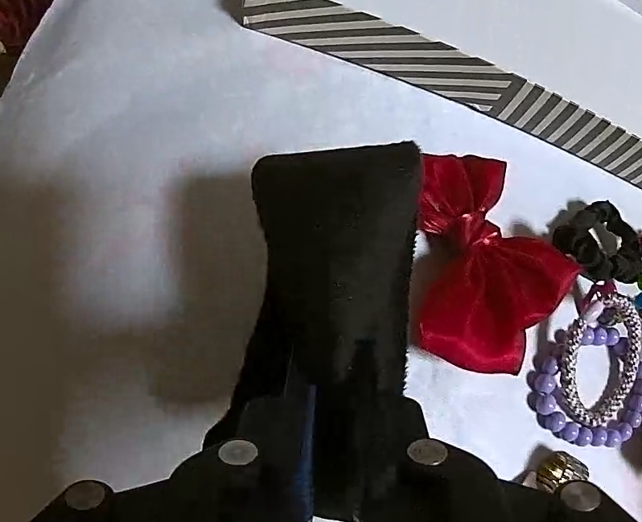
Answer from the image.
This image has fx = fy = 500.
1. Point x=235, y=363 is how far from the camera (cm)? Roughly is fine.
It's about 19 cm away.
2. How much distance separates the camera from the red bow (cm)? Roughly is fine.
It's roughly 20 cm from the lens.
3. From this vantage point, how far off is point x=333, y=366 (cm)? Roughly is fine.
Roughly 11 cm from the viewpoint.
